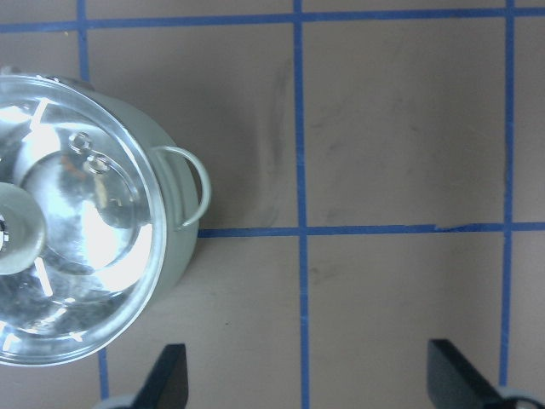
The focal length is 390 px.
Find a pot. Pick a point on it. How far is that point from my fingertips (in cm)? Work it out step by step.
Where the fingertips would meet: pixel (304, 349), depth ≈ 16.0 cm
Pot: pixel (100, 208), depth ≈ 41.7 cm
Ahead = object depth − fingertip depth = 41.7 − 16.0 = 25.7 cm
Right of the fingertips ≈ -19.8 cm
Down from the fingertips ≈ -5.3 cm
Distance = √(ahead² + right² + down²) = √(25.7² + (-19.8)² + (-5.3)²) = 32.9 cm
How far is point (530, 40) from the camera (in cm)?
43.5
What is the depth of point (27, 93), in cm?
33.2
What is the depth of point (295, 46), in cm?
43.8
